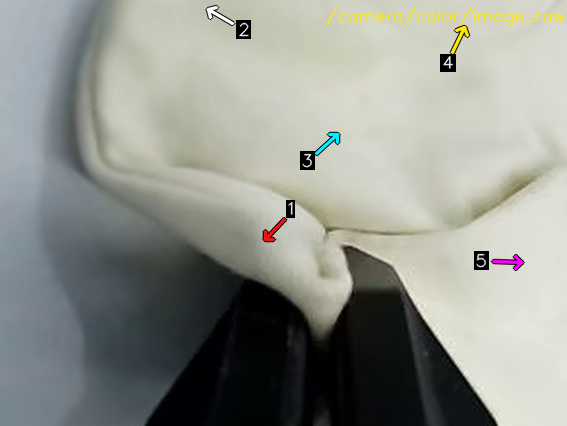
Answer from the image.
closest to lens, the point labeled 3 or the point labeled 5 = the point labeled 3
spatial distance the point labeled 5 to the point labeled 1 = 3 inches
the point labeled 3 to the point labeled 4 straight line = 2 inches
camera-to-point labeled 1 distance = 3 inches
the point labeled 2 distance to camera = 3 inches
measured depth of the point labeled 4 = 5 inches
